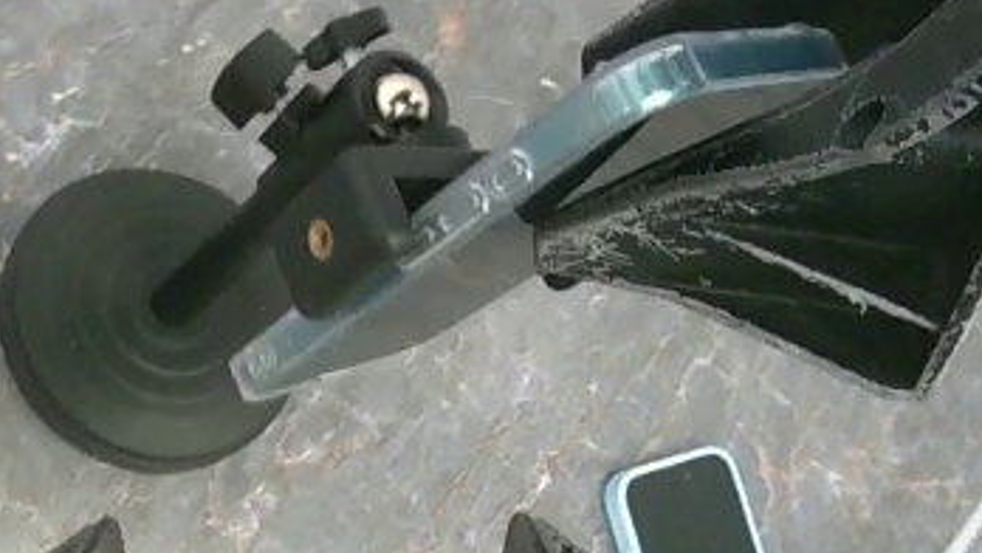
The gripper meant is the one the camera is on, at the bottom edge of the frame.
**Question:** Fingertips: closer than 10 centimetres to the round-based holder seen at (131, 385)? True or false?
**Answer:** False

